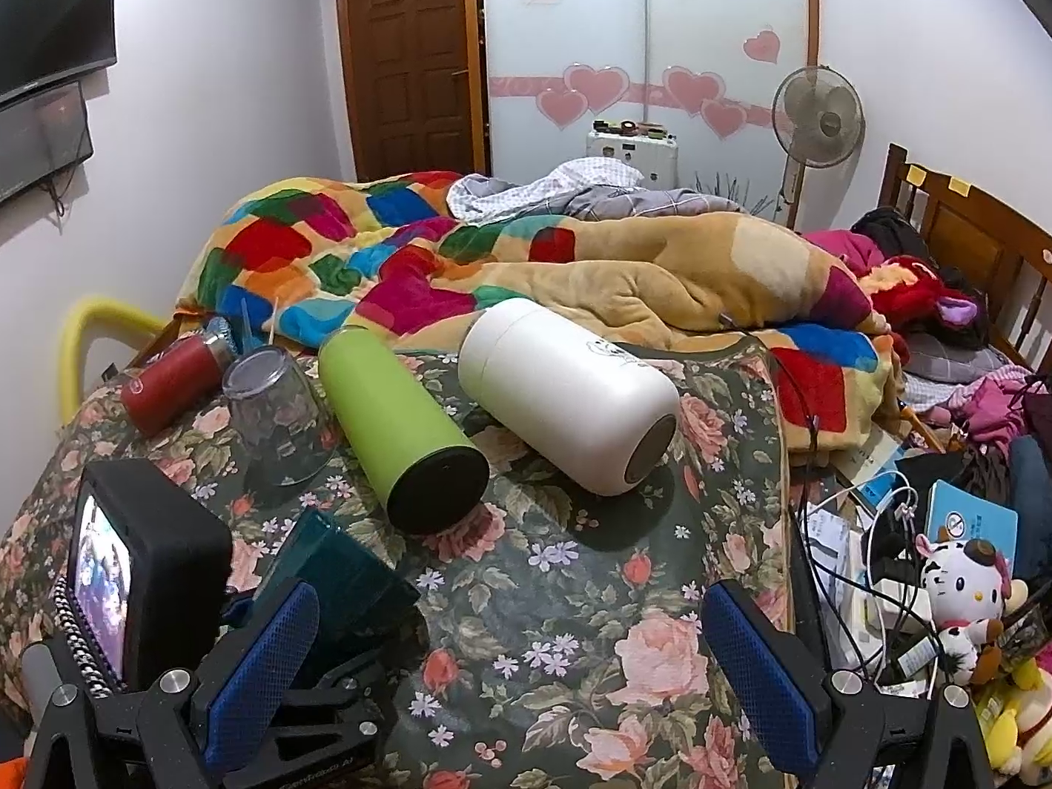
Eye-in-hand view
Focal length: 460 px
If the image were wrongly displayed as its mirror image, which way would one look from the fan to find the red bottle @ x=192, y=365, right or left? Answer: Right.
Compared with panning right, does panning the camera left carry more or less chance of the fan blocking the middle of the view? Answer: Less.
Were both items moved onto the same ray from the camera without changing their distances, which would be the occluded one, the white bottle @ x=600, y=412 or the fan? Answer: The fan.
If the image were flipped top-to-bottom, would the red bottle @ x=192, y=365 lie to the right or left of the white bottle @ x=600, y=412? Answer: Left.
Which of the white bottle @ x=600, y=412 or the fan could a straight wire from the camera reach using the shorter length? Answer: The white bottle.
